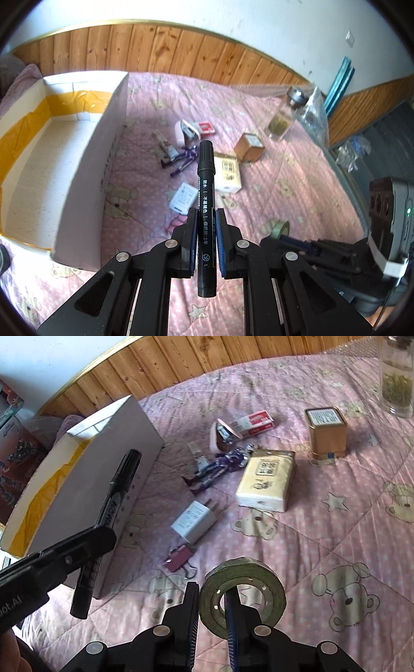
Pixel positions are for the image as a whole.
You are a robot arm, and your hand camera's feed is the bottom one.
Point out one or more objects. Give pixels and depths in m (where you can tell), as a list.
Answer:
- tissue pack (265, 482): 0.224 m
- glass jar (396, 362)
- gold tin (326, 433): 0.219 m
- binder clip (178, 558): 0.231 m
- red box (255, 423): 0.314 m
- white charger (194, 522): 0.235 m

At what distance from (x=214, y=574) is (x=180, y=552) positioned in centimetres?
13.0

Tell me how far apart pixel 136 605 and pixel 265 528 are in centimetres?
16.6

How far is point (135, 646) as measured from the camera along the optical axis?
0.207 ft

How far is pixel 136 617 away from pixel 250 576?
0.170m

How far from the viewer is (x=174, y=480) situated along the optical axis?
0.326 metres

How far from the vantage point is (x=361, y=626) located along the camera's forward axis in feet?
0.408

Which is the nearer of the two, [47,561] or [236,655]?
[236,655]

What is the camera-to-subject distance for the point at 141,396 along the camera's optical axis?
69.6 centimetres

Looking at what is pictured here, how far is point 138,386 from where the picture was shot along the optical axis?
2.174ft

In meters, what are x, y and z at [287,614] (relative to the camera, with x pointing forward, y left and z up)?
(0.160, -0.069, -0.092)

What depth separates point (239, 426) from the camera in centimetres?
32.6

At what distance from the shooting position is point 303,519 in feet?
0.681

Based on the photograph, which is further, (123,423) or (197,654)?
(123,423)

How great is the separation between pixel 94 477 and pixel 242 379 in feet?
1.355

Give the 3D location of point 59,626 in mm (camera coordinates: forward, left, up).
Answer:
(245, 237, -183)

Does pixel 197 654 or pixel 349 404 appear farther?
pixel 349 404

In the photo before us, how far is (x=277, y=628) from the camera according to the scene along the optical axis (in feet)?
0.509
